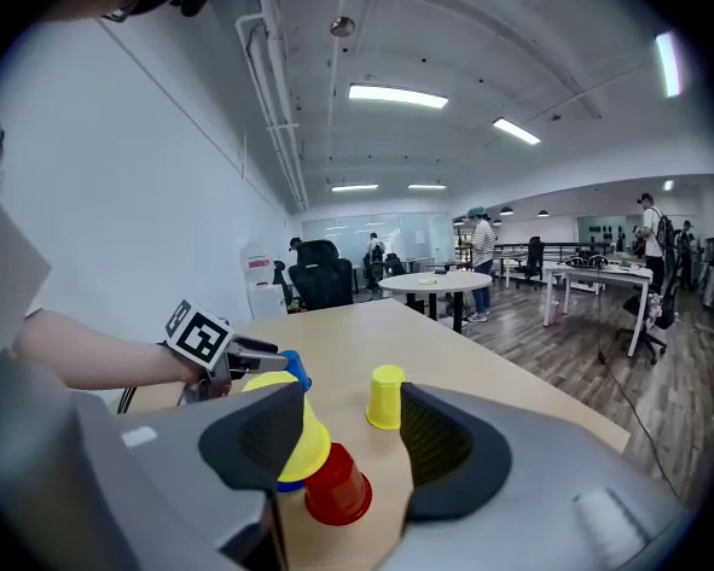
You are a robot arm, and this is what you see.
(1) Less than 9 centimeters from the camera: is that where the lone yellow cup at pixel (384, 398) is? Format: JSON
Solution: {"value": false}
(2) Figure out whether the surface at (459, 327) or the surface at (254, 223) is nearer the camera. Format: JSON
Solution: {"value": "surface at (459, 327)"}
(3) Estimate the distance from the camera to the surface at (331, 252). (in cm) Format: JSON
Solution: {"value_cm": 123}
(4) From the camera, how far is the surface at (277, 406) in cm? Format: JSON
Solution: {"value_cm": 7}
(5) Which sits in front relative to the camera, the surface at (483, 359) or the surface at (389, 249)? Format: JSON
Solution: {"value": "surface at (483, 359)"}
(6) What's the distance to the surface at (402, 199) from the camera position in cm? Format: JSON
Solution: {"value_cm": 523}
